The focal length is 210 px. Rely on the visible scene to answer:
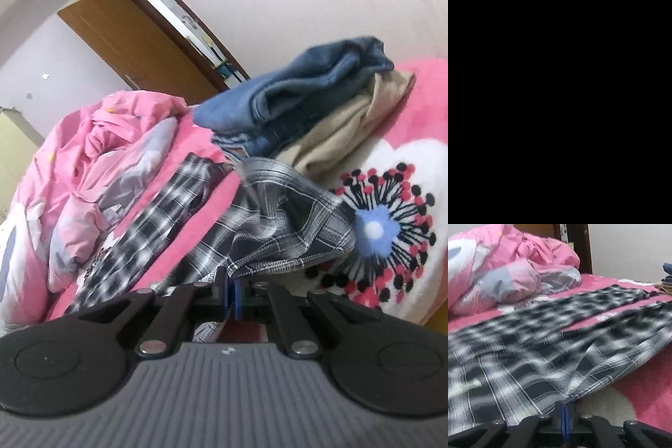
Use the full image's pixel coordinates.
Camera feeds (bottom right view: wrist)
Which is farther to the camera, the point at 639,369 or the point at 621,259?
the point at 621,259

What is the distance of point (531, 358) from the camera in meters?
0.318

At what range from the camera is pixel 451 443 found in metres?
0.067

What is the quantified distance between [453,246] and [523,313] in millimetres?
430

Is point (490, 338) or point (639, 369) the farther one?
point (490, 338)

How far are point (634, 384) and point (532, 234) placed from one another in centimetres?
265.1

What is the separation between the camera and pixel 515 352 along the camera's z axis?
0.342m

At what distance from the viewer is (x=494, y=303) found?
0.692 metres

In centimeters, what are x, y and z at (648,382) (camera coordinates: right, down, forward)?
(11.0, 5.6, 23.7)

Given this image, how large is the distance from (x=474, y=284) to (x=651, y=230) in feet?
4.799

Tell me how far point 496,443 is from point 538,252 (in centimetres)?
115.8

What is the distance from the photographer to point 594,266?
2.202m

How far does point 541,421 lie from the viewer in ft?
0.319

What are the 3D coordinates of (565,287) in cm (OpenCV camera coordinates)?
(2.2, -20.2, 85.2)

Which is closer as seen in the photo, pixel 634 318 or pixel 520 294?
pixel 634 318

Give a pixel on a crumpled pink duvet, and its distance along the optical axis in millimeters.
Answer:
(494, 264), 801 millimeters

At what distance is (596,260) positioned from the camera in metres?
2.133

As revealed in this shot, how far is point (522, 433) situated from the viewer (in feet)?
0.263
